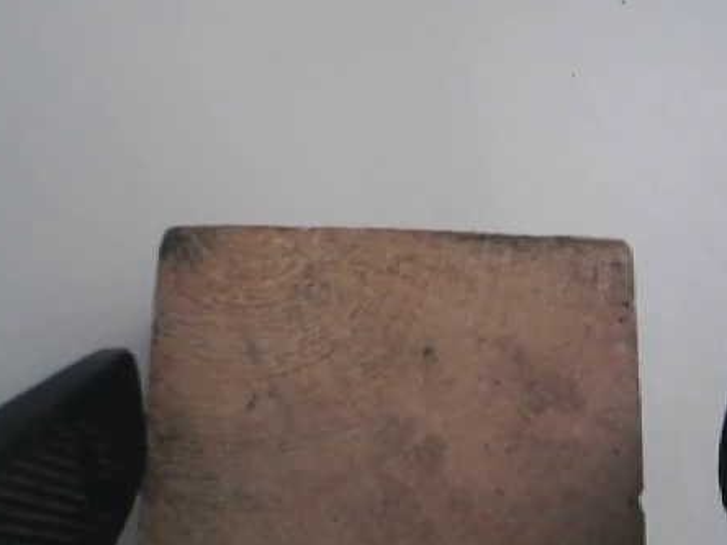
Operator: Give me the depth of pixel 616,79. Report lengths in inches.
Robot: 8.2
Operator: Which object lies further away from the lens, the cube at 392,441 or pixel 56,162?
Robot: pixel 56,162
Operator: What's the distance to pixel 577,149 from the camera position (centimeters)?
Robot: 20.7
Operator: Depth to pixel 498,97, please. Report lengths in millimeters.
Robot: 210
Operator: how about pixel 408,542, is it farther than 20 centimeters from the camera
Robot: no
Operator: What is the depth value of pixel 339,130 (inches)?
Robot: 8.3
